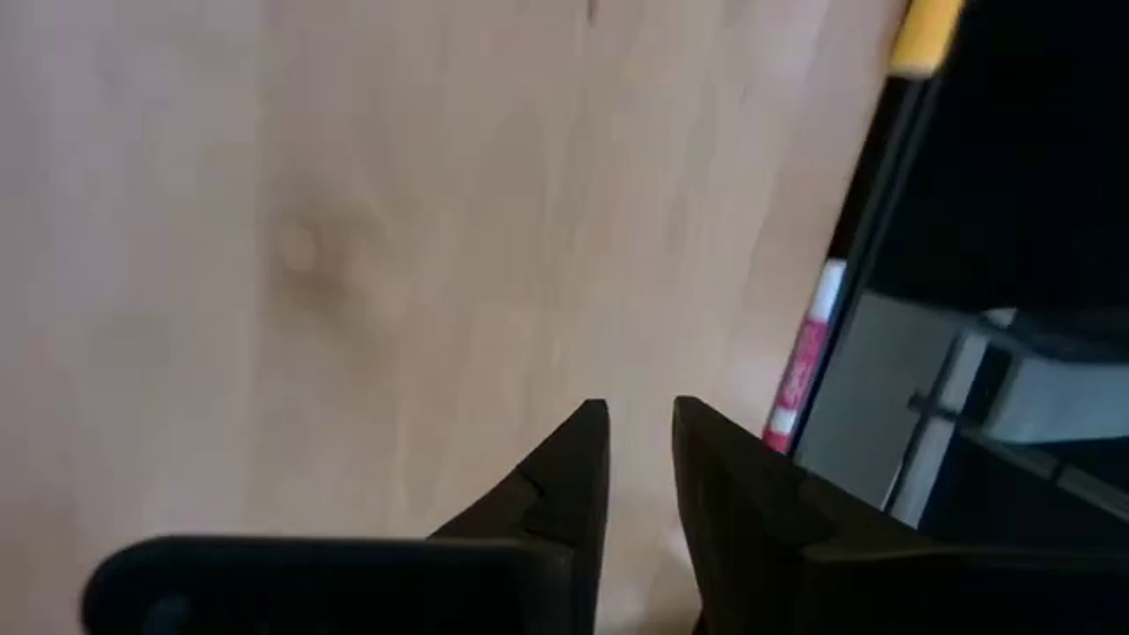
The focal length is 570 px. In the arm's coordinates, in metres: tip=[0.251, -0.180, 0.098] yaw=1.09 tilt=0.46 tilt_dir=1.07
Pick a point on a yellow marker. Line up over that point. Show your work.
Yellow marker: at (927, 32)
Spot straight below the gripper: (454, 274)
Gap right in the image ≈ 0.217 m
Gap up in the image ≈ 0.088 m
Image right, in the arm's axes = (cos(yaw), sin(yaw)) = (cos(1.09), sin(1.09)) = (0.462, 0.887)
Image up, in the arm's axes = (-sin(yaw), cos(yaw)) = (-0.887, 0.462)
Move = gap right × image right + gap up × image up = 0.217 × (0.462, 0.887) + 0.088 × (-0.887, 0.462) = (0.022, 0.233) m
New position = tip + move = (0.251, -0.180) + (0.022, 0.233) = (0.273, 0.053) m
Length of the move = √(0.022² + 0.233²) = 0.234 m
Lined up to begin with (within 0.02 m)? 0.234 ≥ 0.02, so no
